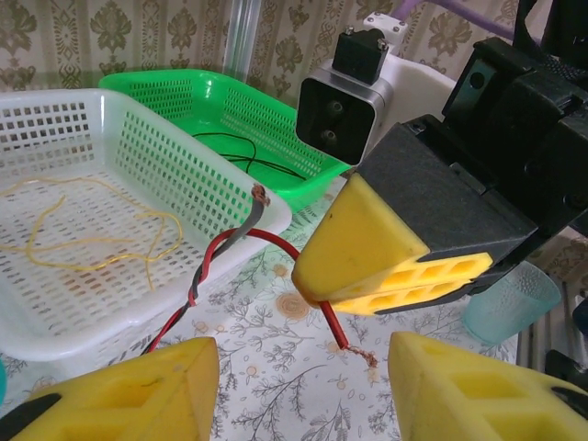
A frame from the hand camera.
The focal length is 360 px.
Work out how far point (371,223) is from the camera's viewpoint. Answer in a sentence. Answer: Measured from the camera, point (371,223) is 10.9 cm away.
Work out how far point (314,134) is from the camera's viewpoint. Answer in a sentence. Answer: Measured from the camera, point (314,134) is 19.4 cm away.
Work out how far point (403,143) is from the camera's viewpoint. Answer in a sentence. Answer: Measured from the camera, point (403,143) is 12.6 cm away.
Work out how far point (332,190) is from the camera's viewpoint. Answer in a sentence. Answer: Measured from the camera, point (332,190) is 65.6 cm away.
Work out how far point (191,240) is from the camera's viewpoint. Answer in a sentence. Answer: Measured from the camera, point (191,240) is 44.4 cm away.
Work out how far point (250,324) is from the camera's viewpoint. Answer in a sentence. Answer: Measured from the camera, point (250,324) is 37.9 cm away.
